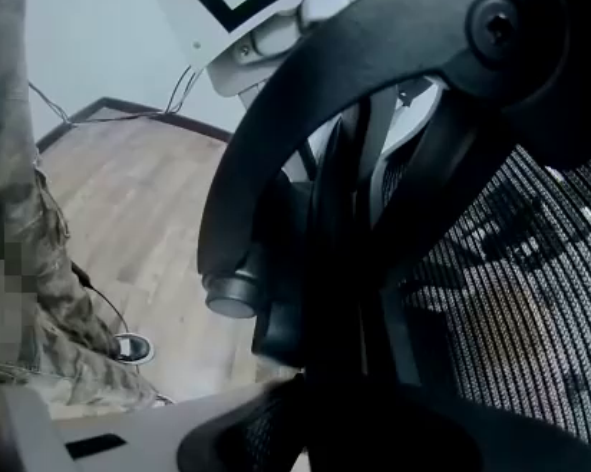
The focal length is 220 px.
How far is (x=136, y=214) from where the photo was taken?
998 mm

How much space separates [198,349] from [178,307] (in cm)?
18.7

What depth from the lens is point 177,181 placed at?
121.9cm

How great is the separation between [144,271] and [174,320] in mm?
256

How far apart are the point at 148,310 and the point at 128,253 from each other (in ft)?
0.95

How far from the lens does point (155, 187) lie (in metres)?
1.14

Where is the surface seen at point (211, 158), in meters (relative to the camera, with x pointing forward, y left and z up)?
(1.446, 0.572, 0.529)

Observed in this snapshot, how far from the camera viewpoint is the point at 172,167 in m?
1.27

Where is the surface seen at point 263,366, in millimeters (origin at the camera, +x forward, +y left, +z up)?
(784, 145, -521)

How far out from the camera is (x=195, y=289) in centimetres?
88.9

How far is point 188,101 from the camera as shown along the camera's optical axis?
141.6 centimetres

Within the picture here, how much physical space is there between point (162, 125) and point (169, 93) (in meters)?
0.23

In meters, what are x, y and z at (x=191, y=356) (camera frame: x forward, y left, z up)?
(0.719, 0.408, -0.439)

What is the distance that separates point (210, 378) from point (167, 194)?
0.95 m

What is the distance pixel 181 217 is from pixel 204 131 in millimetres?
823

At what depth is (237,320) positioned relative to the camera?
0.87 meters

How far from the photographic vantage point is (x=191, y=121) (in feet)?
4.92

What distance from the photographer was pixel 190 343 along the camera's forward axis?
747mm
